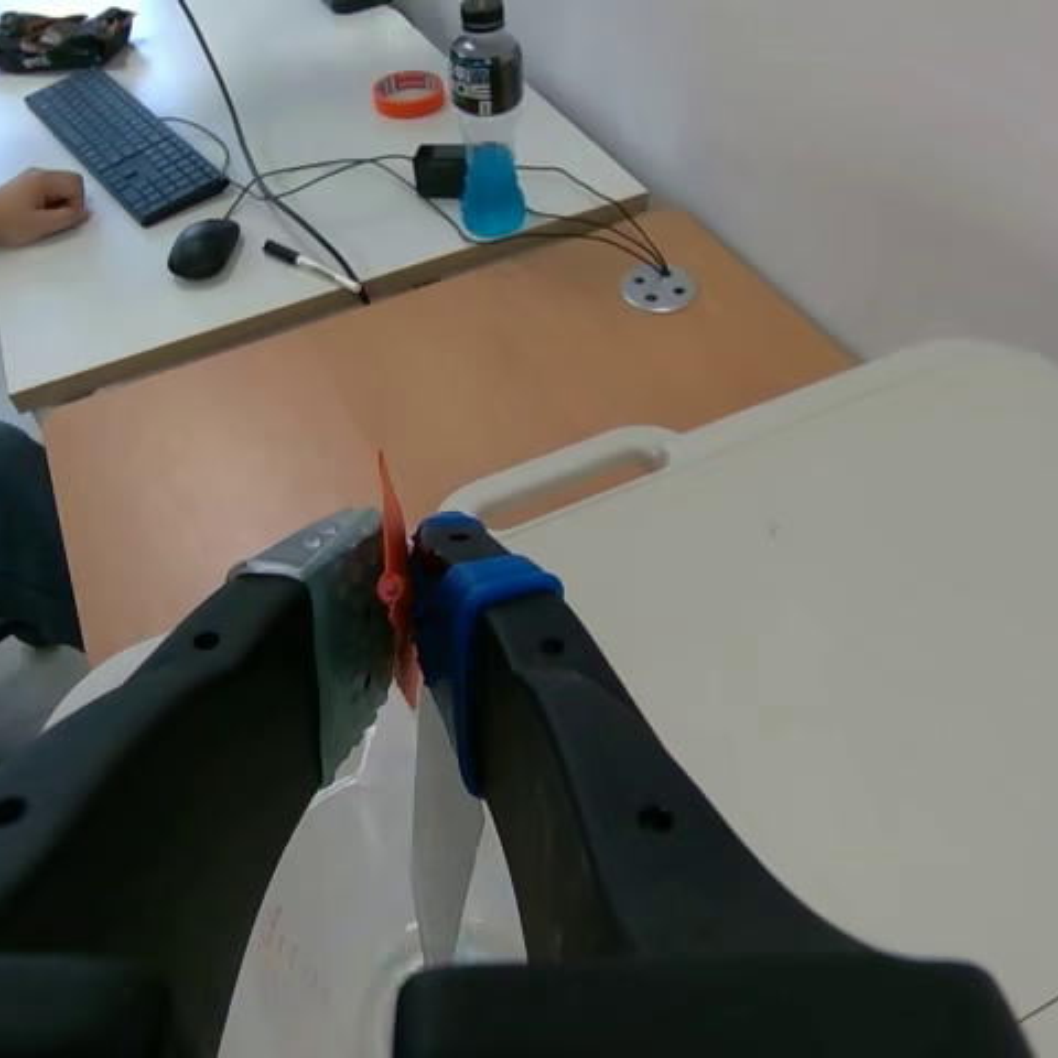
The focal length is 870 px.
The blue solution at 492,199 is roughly 0.06 metres across.
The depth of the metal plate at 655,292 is 0.85 metres.
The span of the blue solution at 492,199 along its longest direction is 0.09 metres.
